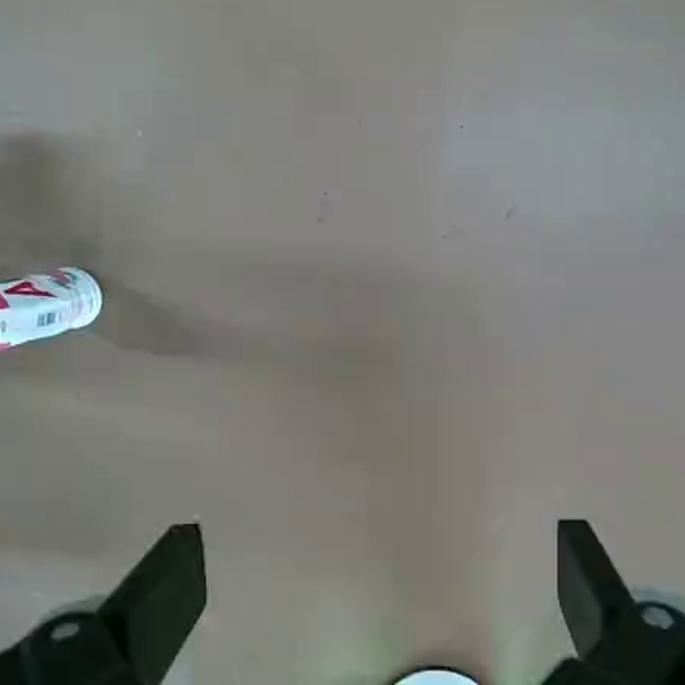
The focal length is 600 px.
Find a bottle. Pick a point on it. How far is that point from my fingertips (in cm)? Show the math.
Where the fingertips would meet: pixel (386, 525), depth ~ 15.6 cm
Bottle: pixel (36, 306), depth ~ 55.2 cm
Ahead = object depth - fingertip depth = 55.2 - 15.6 = 39.6 cm
Right of the fingertips ~ -34.6 cm
Down from the fingertips ~ -6.3 cm
Total distance = sqrt(ahead**2 + right**2 + down**2) = sqrt(39.6**2 + (-34.6)**2 + (-6.3)**2) = 53.0 cm
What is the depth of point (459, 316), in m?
0.643
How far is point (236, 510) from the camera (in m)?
0.700
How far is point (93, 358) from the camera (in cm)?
67.5
